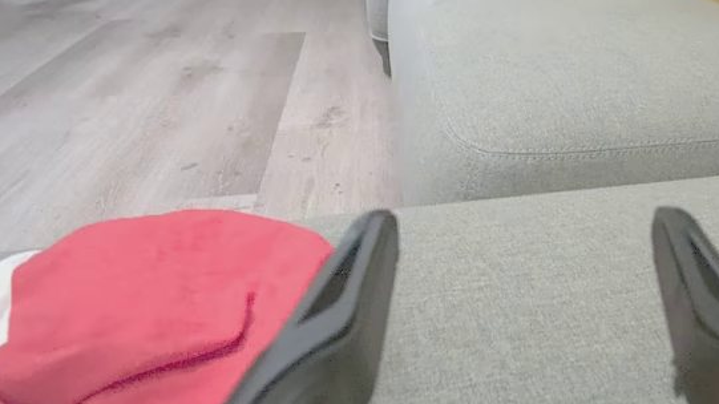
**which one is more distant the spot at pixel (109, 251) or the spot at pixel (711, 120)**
spot at pixel (711, 120)

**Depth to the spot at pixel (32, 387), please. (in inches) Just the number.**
8.0

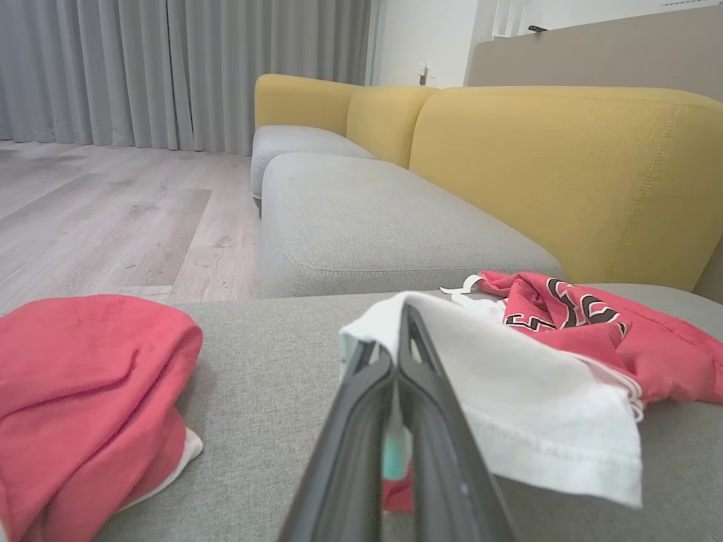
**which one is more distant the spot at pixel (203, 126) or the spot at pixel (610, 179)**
spot at pixel (203, 126)

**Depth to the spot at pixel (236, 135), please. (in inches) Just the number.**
127.1

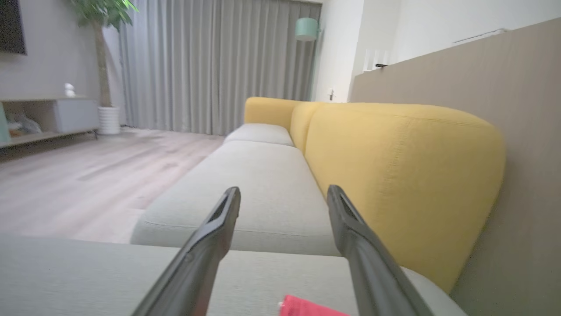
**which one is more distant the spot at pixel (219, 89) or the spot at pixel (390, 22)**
spot at pixel (219, 89)

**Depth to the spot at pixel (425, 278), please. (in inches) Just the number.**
16.6

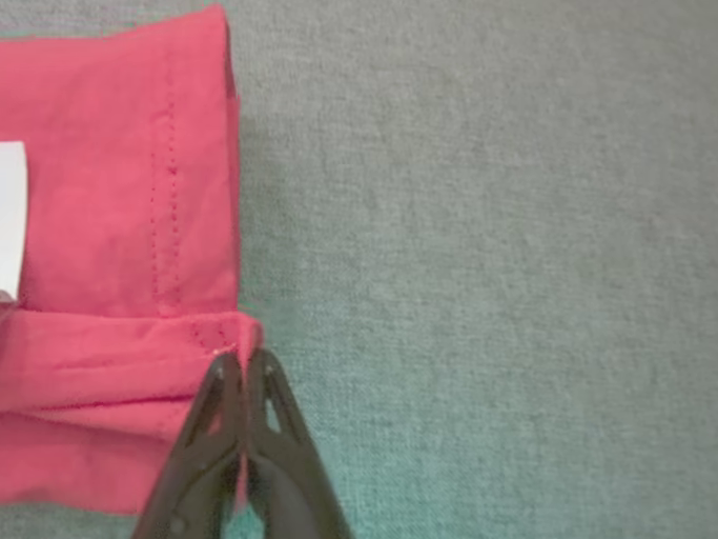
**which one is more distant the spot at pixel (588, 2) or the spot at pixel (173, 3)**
spot at pixel (588, 2)

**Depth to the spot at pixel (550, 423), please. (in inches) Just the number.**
5.8

